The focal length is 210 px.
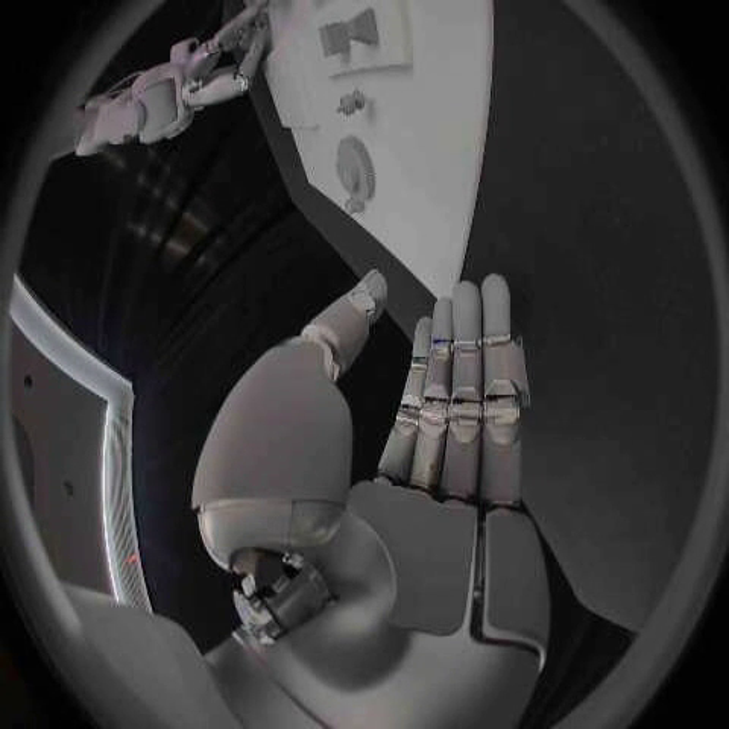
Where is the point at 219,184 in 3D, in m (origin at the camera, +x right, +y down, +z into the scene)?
(-0.898, -0.882, 0.888)

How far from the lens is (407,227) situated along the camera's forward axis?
6.88 inches

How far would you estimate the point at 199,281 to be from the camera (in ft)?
3.754

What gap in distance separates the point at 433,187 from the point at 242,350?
1154 mm

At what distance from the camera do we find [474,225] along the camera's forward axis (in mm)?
119

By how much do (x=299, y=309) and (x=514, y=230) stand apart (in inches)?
43.58

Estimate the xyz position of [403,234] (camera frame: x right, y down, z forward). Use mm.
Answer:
(35, -103, 188)

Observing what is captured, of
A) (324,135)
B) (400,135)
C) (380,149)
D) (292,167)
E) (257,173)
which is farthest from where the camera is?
(257,173)

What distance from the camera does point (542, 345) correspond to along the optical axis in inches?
4.61

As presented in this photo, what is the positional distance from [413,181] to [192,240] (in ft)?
5.010

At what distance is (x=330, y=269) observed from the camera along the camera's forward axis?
1183 mm

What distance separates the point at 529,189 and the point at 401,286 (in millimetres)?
196

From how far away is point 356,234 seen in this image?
301 millimetres

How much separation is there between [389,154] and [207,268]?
1.568 m

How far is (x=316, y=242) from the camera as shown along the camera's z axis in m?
1.250

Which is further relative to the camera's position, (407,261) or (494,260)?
(407,261)

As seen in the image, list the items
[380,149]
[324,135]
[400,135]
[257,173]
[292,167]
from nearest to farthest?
[400,135] → [380,149] → [324,135] → [292,167] → [257,173]

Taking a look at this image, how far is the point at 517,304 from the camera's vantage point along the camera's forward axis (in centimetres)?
12.2

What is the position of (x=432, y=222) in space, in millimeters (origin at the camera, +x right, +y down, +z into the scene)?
(50, -90, 144)

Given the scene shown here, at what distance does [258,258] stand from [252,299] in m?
0.273

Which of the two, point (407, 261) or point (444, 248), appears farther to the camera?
point (407, 261)

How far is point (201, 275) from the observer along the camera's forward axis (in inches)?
44.51

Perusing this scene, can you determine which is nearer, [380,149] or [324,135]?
[380,149]
